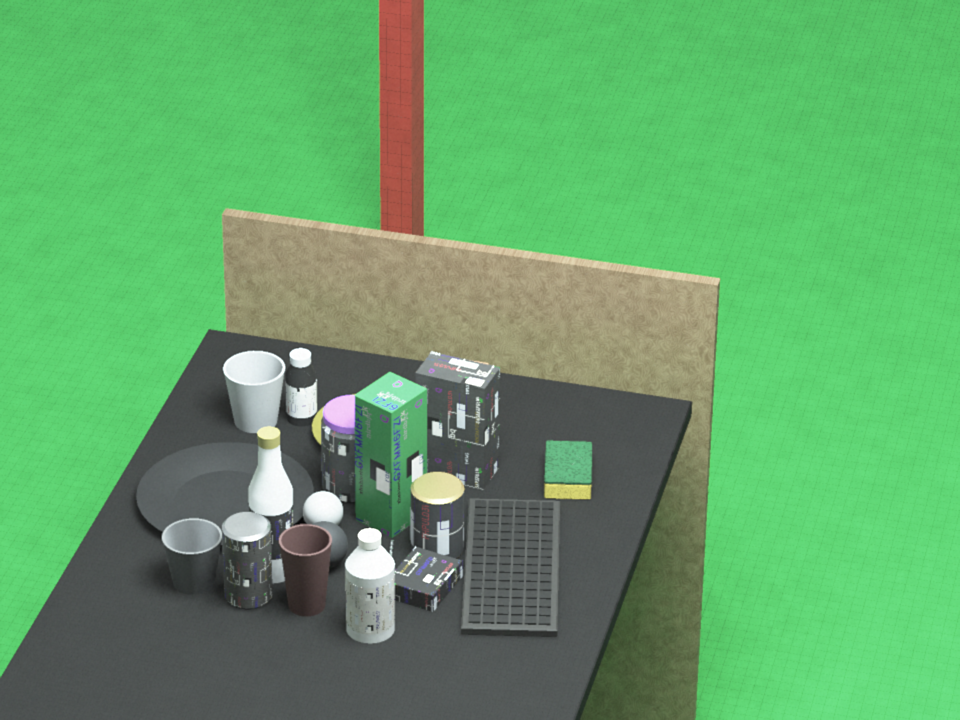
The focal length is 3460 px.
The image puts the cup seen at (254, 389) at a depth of 16 feet.
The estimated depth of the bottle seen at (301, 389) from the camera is 17 feet.
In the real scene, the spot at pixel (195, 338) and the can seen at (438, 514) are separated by 7 feet, point to point.
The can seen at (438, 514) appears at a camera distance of 16 feet.
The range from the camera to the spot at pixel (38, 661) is 15 feet.
